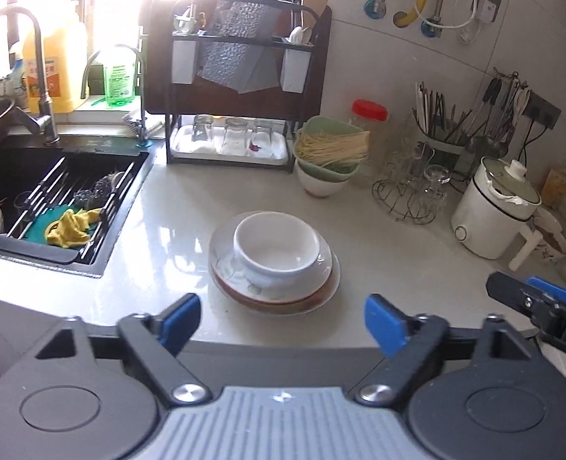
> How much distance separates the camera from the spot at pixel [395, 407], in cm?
5.7 cm
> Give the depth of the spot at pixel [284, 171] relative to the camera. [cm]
74.1 cm
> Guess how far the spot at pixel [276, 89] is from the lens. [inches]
24.8 in
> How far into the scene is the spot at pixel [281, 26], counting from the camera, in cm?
54.7 cm
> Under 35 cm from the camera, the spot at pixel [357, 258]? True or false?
False
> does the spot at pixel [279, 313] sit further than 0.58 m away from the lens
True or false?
False
